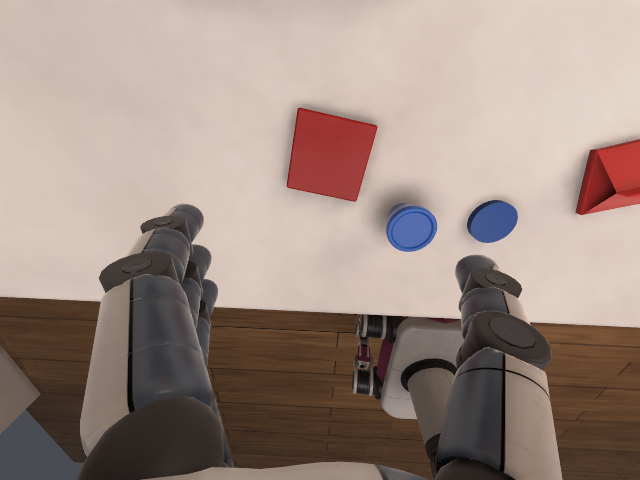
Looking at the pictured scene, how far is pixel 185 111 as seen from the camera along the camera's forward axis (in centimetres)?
31.1

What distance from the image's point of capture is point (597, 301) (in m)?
0.430

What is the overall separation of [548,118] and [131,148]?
21.18 inches

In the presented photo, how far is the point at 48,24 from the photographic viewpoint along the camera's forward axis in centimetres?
27.4

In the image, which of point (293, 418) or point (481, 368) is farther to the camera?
point (293, 418)

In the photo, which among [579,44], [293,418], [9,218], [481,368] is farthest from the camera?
[293,418]

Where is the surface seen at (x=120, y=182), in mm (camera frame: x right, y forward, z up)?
(-289, 356, 83)

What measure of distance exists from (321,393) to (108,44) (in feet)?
6.956

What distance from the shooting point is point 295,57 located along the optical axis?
28.2 cm

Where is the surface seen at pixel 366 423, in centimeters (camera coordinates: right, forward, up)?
(38.5, 203.9, -152.1)

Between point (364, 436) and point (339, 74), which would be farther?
point (364, 436)

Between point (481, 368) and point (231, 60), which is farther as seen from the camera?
point (231, 60)

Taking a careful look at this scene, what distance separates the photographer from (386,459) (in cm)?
231.5

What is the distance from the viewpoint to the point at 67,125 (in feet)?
1.058

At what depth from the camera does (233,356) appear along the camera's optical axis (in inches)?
66.81

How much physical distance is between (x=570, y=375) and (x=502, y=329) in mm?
2477

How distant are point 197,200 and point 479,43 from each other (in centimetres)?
40.2

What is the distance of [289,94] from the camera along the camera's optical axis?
11.77 inches

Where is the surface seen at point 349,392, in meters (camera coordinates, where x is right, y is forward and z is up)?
(0.222, 1.849, -1.146)

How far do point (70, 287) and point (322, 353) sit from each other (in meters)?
1.462

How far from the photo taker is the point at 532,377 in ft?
0.219

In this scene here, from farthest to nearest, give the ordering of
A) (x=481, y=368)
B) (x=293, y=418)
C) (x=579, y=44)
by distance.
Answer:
(x=293, y=418) → (x=579, y=44) → (x=481, y=368)

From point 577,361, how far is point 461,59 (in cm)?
227.3
